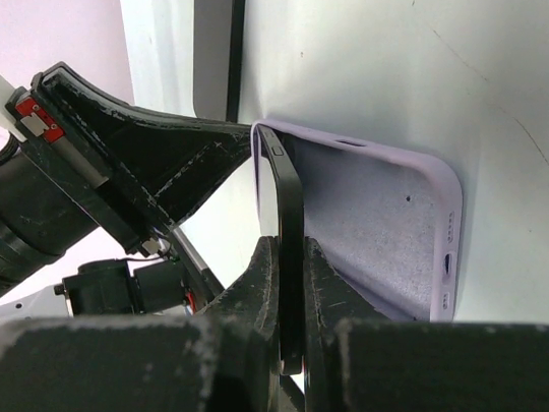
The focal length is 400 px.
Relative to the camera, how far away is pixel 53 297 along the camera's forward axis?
1.498ft

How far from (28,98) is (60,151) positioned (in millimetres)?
26

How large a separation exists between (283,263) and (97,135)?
5.52 inches

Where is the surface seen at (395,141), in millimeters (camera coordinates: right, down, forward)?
(49, -27, 160)

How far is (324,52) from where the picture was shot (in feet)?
0.622

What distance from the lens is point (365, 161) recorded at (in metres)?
0.179

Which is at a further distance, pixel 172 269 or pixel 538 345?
pixel 172 269

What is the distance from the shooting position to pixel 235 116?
11.61 inches

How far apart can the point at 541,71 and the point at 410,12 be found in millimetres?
54

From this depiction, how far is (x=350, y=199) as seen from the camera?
19.6cm

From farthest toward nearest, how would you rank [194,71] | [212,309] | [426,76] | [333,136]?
1. [194,71]
2. [333,136]
3. [426,76]
4. [212,309]

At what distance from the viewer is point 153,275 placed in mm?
516

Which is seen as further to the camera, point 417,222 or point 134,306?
point 134,306

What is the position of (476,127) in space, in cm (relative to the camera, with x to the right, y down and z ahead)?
(6.6, -2.6, 12.7)

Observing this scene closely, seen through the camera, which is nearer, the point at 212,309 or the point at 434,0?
the point at 212,309

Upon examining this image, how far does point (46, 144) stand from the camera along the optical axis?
0.188 m

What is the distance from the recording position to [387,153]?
0.157m

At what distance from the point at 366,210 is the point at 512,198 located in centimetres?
7.3

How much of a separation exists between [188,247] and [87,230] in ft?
1.004

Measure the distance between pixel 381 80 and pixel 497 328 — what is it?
5.66 inches

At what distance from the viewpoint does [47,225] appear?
208 mm

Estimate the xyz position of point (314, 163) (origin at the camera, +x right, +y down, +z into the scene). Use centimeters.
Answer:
(2.1, -2.4, 21.5)

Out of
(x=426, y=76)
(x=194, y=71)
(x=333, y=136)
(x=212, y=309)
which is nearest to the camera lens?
(x=212, y=309)
